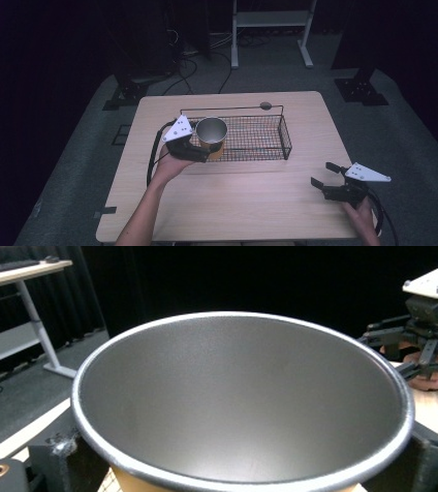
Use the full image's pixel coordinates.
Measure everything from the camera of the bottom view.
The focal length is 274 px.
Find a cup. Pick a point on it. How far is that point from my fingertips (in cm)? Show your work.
Where the fingertips would meet: at (224, 402), depth ~ 11.4 cm
Cup: at (242, 416), depth ~ 12.2 cm
Ahead = object depth - fingertip depth = 12.2 - 11.4 = 0.8 cm
Right of the fingertips ~ 0.9 cm
Down from the fingertips ~ 0.7 cm
Total distance = sqrt(ahead**2 + right**2 + down**2) = sqrt(0.8**2 + 0.9**2 + 0.7**2) = 1.4 cm
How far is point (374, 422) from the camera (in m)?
0.07
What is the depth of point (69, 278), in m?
2.24
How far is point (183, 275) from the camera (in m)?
1.13
